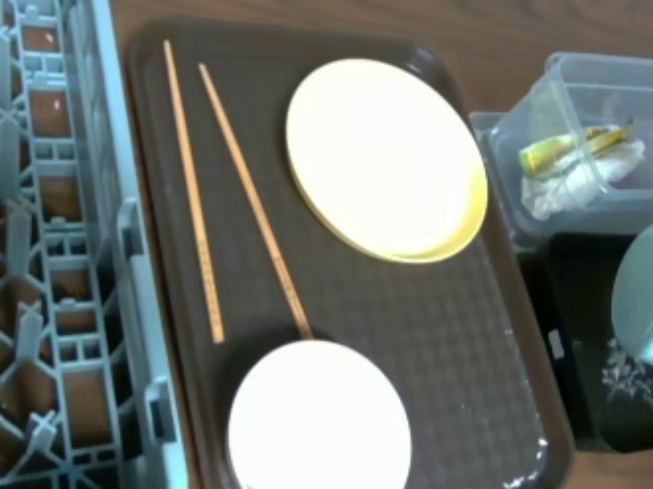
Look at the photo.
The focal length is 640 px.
I'm curious how wide the yellow plate is.
A: 0.8 inches
B: 1.6 inches
C: 3.5 inches
D: 7.4 inches
Answer:
D: 7.4 inches
From the camera, how far is the brown tray?
A: 43.8 inches
B: 9.1 inches
C: 19.9 inches
Answer:
C: 19.9 inches
At what distance from the camera does the yellow plate appear?
A: 10.9 inches
B: 21.3 inches
Answer:
B: 21.3 inches
How distant is the brown tray at (435,320) from the yellow plate at (383,144)?
A: 6.1 inches
B: 3.9 inches
Answer:
A: 6.1 inches
